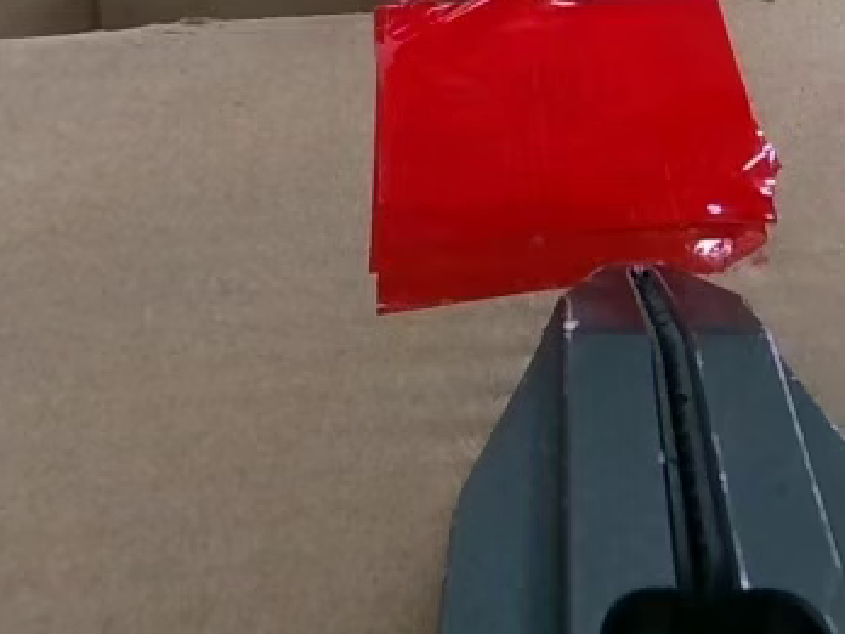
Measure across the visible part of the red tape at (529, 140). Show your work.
Real size ≈ 4.7 cm
Endpoints: (376, 159), (750, 113)
Size in the image = sqrt((750 - 376)^2 + (159 - 113)^2) = 377 px
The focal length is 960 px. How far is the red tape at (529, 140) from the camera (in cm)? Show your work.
Distance = focal length * real size / size in the image = 960 * 4.7 / 377 = 12.0 cm
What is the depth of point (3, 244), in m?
0.107
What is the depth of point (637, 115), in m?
0.121
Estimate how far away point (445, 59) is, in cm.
12.4
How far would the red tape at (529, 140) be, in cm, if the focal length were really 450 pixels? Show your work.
Distance = focal length * real size / size in the image = 450 * 4.7 / 377 = 5.6 cm
